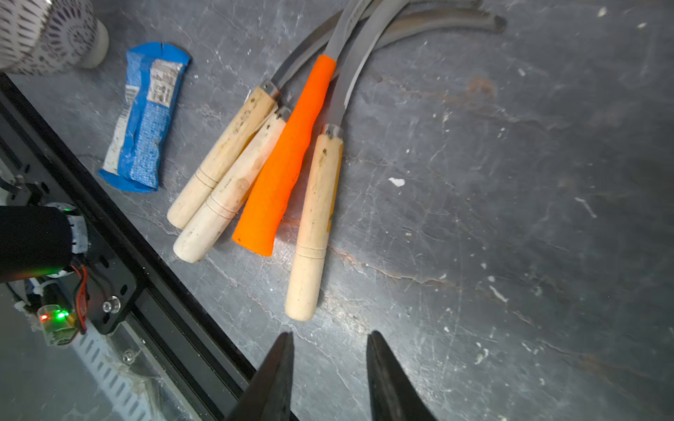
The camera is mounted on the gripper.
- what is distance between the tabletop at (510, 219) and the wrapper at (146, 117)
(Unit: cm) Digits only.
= 30.5
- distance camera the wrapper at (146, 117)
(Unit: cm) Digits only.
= 21.3
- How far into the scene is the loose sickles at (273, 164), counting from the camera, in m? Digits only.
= 0.172
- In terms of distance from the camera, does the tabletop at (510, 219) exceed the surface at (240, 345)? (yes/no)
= no
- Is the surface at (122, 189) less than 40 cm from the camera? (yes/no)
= yes
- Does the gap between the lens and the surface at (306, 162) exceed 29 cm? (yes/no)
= no
